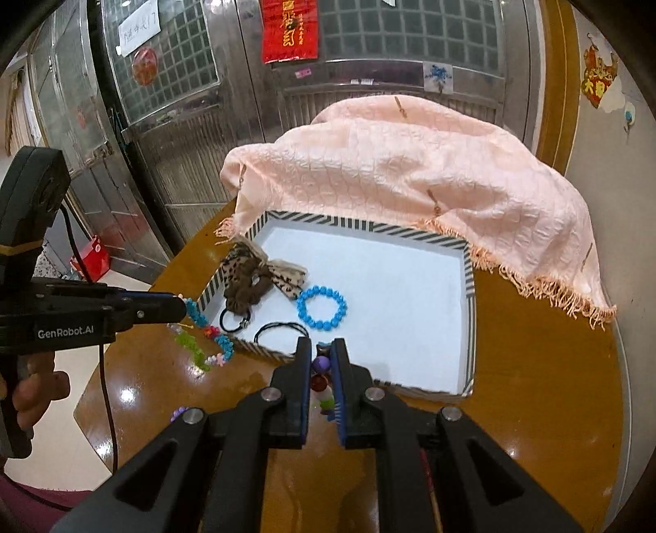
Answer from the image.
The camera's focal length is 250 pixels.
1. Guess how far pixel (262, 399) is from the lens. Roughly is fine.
75mm
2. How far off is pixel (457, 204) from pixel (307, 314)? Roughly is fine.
305mm
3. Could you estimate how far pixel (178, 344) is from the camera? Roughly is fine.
304mm
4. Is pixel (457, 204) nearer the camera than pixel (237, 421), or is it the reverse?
pixel (237, 421)
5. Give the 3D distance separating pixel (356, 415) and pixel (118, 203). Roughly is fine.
1769mm
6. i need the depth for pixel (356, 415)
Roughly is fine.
73mm
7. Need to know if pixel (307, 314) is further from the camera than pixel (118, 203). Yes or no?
no
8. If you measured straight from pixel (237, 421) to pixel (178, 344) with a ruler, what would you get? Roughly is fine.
298mm
